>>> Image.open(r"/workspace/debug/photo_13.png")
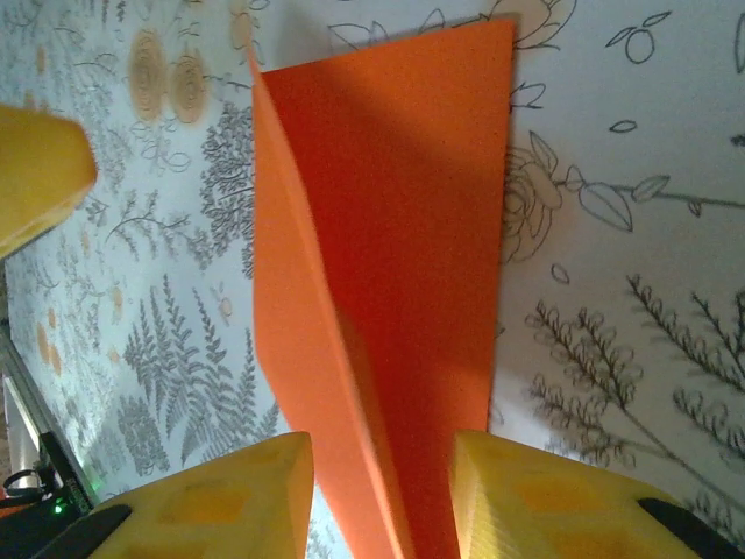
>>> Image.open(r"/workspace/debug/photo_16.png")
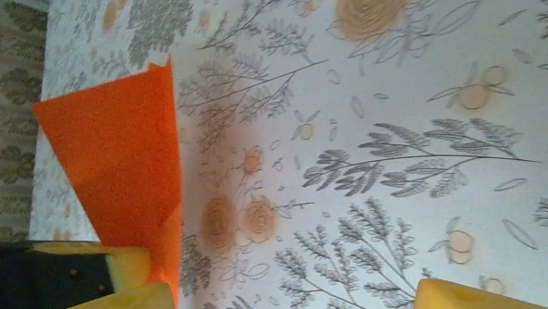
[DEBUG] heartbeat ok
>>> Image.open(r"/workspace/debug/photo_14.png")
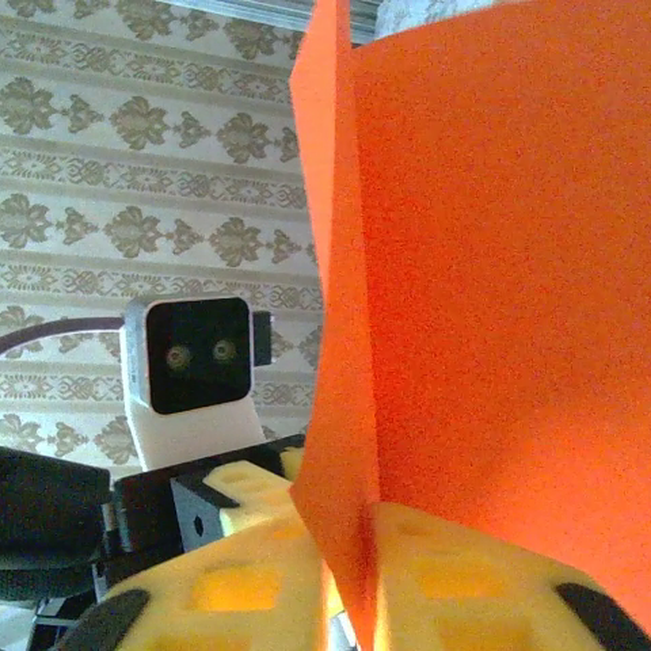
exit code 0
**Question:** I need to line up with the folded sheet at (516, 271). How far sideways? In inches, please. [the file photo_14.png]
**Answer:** Right: 1.6 in

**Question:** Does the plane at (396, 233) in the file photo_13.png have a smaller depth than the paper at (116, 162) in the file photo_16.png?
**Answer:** Yes

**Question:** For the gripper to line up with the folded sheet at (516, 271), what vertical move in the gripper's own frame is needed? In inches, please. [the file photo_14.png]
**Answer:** Up: 1.2 in

